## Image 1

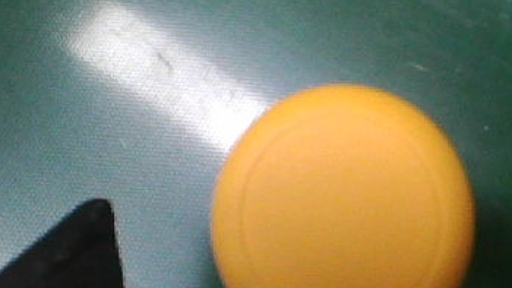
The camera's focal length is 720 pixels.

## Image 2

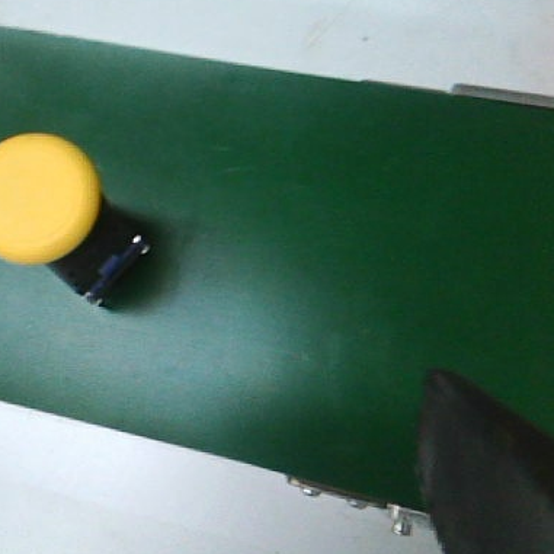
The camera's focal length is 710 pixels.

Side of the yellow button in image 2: left.
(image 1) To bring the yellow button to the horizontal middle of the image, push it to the left.
